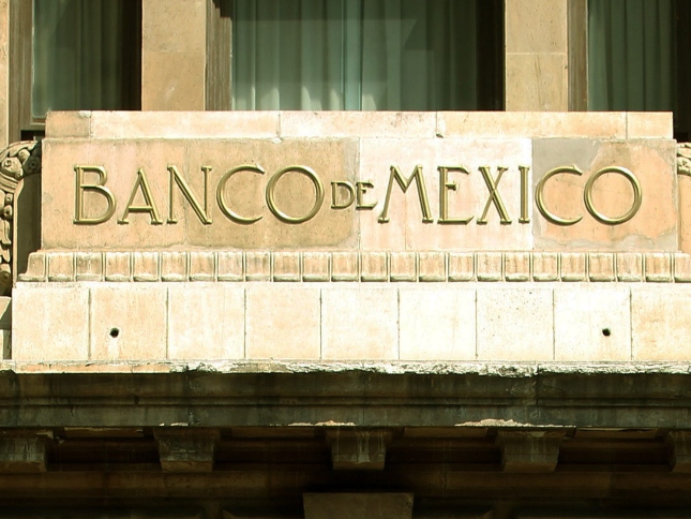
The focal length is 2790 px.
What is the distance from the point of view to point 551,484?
21.0 metres

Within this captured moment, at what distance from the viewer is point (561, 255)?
21.2 meters

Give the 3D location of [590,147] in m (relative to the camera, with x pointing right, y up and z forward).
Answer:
(1.90, 0.87, 21.54)

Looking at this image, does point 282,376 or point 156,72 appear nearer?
point 282,376

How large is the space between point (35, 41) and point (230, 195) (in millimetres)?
5458

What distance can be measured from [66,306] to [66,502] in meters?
1.49

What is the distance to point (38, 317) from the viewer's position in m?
21.0

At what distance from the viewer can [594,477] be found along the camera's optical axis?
21.0m

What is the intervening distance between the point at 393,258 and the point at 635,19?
245 inches

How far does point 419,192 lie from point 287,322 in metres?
1.49

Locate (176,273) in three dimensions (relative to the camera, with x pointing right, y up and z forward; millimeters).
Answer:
(-1285, -110, 21189)

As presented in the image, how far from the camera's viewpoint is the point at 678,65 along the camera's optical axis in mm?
26303

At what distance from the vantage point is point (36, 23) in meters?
26.3

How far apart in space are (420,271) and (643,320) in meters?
1.72

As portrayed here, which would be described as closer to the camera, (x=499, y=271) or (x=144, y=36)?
(x=499, y=271)

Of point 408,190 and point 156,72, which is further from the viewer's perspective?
point 156,72

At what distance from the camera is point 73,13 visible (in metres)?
26.3

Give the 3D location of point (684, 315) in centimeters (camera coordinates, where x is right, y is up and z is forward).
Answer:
(256, -42, 2102)

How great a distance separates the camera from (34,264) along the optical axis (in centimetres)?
2122

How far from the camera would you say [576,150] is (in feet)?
70.7

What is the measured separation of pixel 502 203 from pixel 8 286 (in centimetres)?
398
